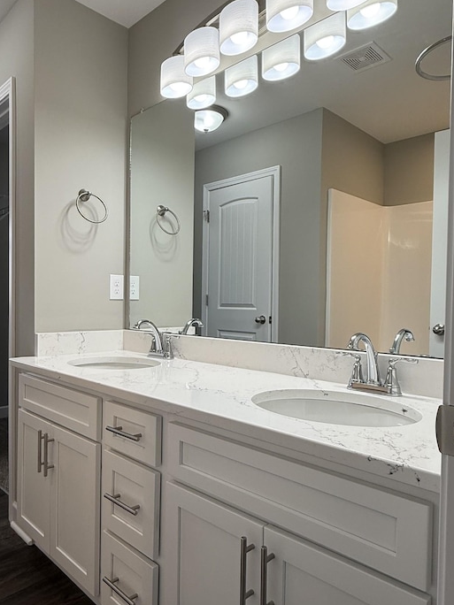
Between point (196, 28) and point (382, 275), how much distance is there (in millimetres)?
1375

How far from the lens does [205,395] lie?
1.26 metres

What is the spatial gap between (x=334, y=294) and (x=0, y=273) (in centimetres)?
382

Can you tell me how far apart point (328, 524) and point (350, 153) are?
1160mm

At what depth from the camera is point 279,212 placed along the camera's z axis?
1.72m

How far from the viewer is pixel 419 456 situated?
0.79 metres

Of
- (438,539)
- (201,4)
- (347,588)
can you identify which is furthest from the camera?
(201,4)

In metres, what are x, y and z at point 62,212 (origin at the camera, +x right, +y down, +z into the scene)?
(-0.78, -0.42, 2.15)

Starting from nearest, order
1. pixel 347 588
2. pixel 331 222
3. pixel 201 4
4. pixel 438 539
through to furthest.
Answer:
pixel 438 539
pixel 347 588
pixel 331 222
pixel 201 4

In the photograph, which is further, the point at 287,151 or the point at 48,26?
the point at 48,26

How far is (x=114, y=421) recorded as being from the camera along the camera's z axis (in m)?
1.41

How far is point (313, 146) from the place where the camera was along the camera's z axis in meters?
1.64

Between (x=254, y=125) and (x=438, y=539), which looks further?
(x=254, y=125)

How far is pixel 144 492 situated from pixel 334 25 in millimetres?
1599

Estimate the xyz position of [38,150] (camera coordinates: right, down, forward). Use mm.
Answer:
(-856, -687, 2076)

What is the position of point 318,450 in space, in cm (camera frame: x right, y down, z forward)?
(17, 28, 85)

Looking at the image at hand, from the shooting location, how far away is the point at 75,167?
221cm

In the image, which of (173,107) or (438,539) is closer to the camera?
(438,539)

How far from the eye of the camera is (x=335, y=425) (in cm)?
96

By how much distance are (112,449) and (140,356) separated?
79 cm

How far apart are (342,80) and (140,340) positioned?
1460mm

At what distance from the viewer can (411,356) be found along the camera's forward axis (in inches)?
52.8

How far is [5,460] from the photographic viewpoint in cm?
303
